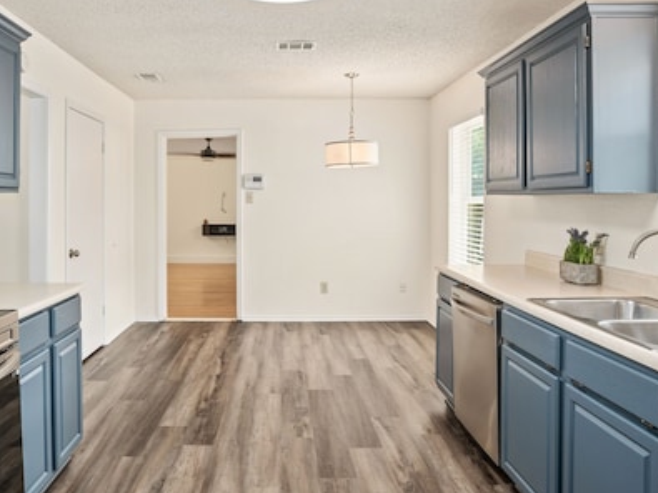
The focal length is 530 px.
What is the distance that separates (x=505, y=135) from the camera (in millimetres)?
3298

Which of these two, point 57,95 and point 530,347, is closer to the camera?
point 530,347

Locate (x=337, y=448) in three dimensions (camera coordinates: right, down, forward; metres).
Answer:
(0.03, 1.09, 2.99)

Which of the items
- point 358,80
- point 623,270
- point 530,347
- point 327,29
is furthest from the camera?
point 358,80

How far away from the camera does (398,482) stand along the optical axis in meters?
2.68

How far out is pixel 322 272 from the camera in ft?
19.3

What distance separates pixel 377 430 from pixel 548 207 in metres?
1.76

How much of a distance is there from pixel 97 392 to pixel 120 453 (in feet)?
3.21

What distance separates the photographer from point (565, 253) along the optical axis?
308 cm

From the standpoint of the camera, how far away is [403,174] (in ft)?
19.3

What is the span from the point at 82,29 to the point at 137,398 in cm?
248

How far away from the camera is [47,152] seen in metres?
3.51

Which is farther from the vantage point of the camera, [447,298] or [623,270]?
[447,298]

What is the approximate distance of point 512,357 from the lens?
2529mm

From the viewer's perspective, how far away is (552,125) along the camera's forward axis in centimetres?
275

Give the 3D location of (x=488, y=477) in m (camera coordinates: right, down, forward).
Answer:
(0.77, 1.12, 2.78)

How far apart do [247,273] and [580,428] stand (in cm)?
419

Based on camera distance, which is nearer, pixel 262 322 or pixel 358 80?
pixel 358 80

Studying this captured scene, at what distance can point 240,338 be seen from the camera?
16.8 ft

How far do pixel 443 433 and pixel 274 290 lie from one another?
2963 mm

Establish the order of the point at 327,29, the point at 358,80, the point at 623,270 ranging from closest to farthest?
the point at 623,270 < the point at 327,29 < the point at 358,80

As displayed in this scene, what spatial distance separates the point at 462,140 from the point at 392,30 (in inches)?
74.4

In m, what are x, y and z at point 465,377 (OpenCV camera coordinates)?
(0.75, 0.72, 3.10)
